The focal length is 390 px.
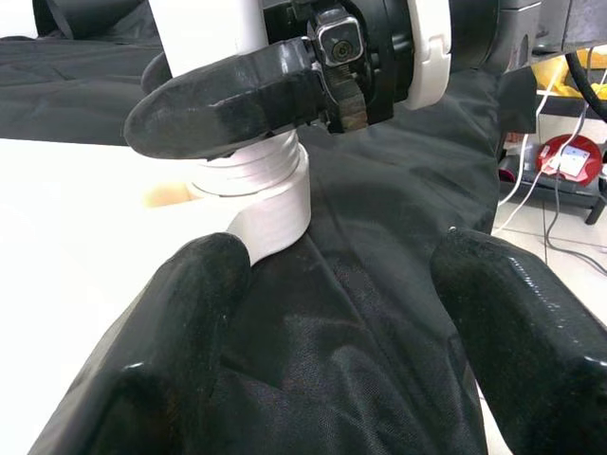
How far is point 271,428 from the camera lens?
0.108m

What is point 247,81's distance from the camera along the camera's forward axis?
0.343ft

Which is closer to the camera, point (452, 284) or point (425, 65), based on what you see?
point (452, 284)

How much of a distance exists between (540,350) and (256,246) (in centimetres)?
11.1

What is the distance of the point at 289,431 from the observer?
107 millimetres

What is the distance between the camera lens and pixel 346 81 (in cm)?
11.5

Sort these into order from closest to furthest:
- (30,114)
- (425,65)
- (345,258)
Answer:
(425,65) → (345,258) → (30,114)

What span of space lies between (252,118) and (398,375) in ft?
0.294

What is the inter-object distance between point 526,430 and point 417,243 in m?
0.105

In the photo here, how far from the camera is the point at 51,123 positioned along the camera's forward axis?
0.271 meters

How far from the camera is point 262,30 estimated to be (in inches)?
4.42

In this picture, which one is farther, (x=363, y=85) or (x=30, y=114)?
(x=30, y=114)

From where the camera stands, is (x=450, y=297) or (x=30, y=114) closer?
(x=450, y=297)

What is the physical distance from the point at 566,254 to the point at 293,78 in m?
1.018

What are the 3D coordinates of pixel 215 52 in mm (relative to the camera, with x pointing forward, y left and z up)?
(110, 27, 49)

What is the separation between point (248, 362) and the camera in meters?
0.123

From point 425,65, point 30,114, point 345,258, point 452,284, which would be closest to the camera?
point 452,284

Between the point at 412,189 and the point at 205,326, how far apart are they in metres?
0.148

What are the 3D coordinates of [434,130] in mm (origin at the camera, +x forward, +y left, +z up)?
(239, -77, 59)

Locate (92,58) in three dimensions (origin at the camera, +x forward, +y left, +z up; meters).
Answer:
(0.377, 0.215, 0.165)

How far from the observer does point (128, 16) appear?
46.4 cm

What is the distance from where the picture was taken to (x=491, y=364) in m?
0.074

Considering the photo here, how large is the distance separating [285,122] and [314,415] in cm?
8.6
